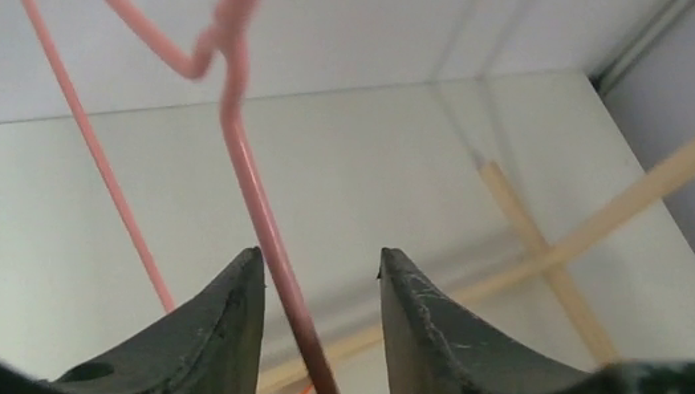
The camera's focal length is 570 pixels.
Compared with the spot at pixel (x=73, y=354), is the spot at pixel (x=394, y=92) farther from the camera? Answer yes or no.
Yes.
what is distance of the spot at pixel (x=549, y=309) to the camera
0.638 m.
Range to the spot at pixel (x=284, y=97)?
0.685 m.
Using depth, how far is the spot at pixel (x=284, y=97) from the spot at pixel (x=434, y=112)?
0.194 m.
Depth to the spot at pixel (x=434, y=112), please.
0.736 m.
